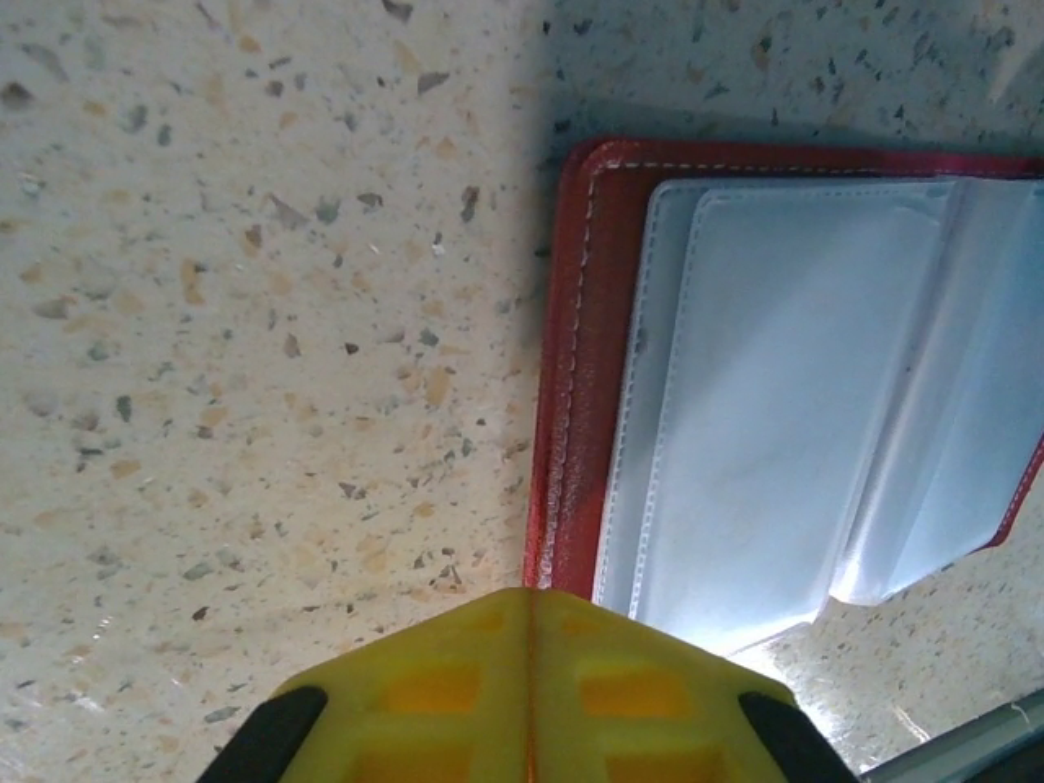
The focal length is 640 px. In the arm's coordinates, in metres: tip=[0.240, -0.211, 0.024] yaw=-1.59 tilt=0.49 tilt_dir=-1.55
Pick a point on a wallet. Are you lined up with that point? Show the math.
Wallet: pixel (791, 403)
Spot straight below the gripper: (489, 563)
Offset right in the image ~ 0.051 m
Offset up in the image ~ 0.023 m
Image right, in the arm's axes = (cos(yaw), sin(yaw)) = (cos(-1.59), sin(-1.59)) = (-0.019, -1.000)
Image up, in the arm's axes = (-sin(yaw), cos(yaw)) = (1.000, -0.019)
Move = offset right * image right + offset up * image up = 0.051 * (-0.019, -1.000) + 0.023 * (1.000, -0.019) = (0.022, -0.051) m
New position = tip + move = (0.240, -0.211) + (0.022, -0.051) = (0.262, -0.262) m
Distance to move = sqrt(0.022**2 + (-0.051)**2) = 0.056 m
Lined up (within 0.02 m)? 0.056 >= 0.02, so no
